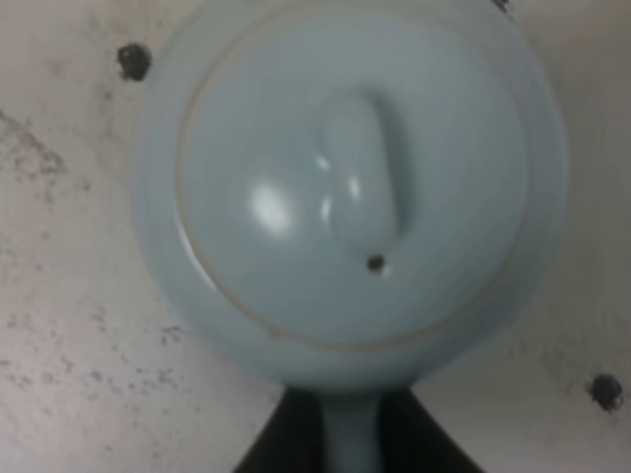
Q1. Estimate the camera's range to the spot at pixel 90,324. I need it in inches. A rough figure will do.
A1. 7 in.

Q2. Estimate the camera's range to the spot at pixel 296,433. I need it in inches. A rough figure will do.
A2. 4 in.

Q3. Estimate the camera's range to the spot at pixel 249,164. I need it in inches. A rough figure will do.
A3. 5 in.

Q4. Estimate the camera's range to the spot at pixel 370,153. I need it in inches. A rough figure will do.
A4. 5 in.

